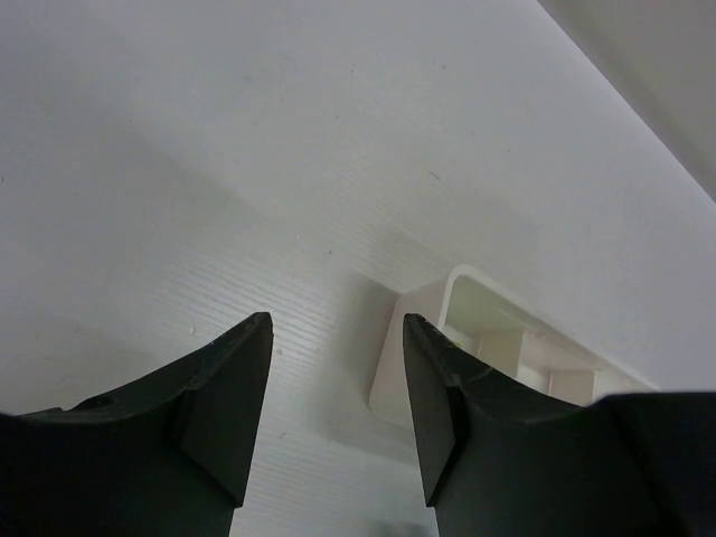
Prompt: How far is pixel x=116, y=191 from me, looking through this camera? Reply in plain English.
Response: Approximately 21.4 cm.

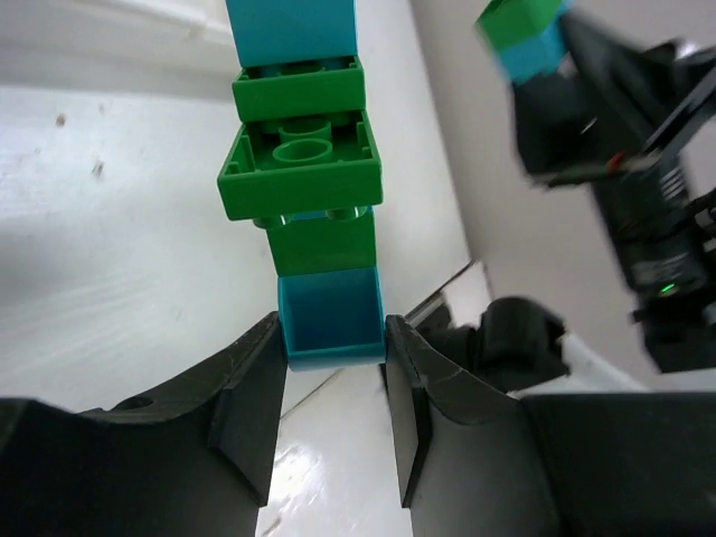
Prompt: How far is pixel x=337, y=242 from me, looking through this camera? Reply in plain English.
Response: Approximately 12.9 cm.

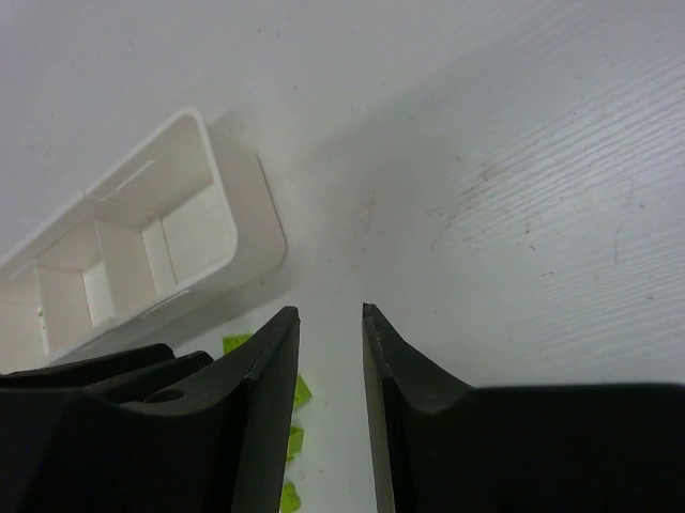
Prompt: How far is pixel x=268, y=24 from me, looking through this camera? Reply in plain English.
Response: Approximately 29.3 cm.

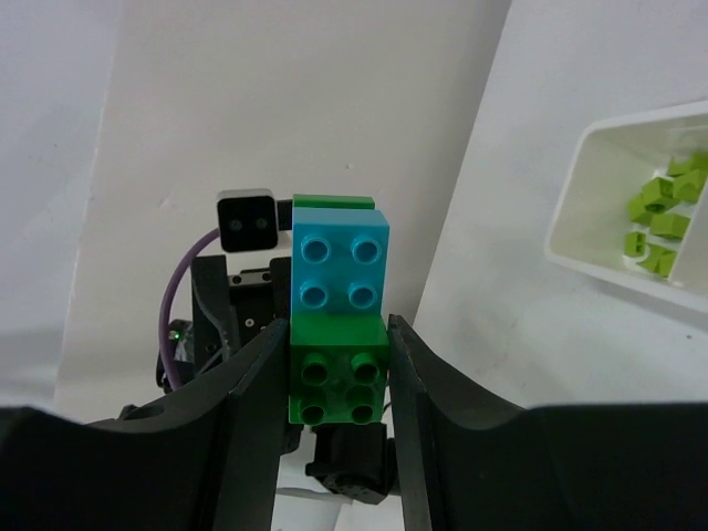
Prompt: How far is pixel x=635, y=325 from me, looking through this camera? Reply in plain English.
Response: Approximately 29.4 cm.

